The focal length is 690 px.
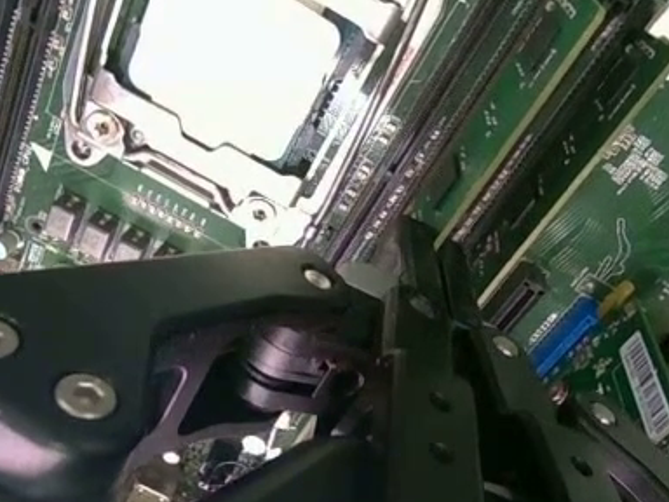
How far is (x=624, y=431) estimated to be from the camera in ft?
0.370

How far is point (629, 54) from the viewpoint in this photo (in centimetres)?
14.6

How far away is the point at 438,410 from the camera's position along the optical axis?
90 mm

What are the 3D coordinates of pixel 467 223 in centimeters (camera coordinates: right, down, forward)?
(3.6, -0.7, 18.3)

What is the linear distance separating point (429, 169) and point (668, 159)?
0.194 ft

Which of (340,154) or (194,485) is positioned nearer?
(340,154)

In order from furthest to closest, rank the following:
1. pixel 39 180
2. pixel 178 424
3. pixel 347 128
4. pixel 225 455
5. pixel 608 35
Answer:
pixel 225 455, pixel 39 180, pixel 347 128, pixel 608 35, pixel 178 424

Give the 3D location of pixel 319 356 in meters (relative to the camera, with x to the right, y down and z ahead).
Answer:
(-0.002, 0.017, 0.111)

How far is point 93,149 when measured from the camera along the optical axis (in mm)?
193

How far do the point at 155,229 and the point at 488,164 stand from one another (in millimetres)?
97

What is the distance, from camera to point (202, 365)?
10.0 centimetres

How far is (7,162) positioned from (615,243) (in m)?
0.168

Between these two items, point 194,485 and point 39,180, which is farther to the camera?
point 194,485

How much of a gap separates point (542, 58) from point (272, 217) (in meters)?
0.079

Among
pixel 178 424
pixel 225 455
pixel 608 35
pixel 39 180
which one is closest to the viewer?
pixel 178 424

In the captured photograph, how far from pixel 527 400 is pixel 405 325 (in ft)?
0.077

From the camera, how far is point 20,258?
217mm

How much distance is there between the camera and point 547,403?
112mm

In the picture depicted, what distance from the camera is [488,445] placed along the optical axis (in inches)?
4.07

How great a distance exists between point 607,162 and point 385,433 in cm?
11.7

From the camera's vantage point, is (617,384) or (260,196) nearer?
(617,384)

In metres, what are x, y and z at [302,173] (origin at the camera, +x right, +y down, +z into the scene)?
(-0.008, -0.020, 0.182)

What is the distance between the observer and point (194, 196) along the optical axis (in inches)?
7.47
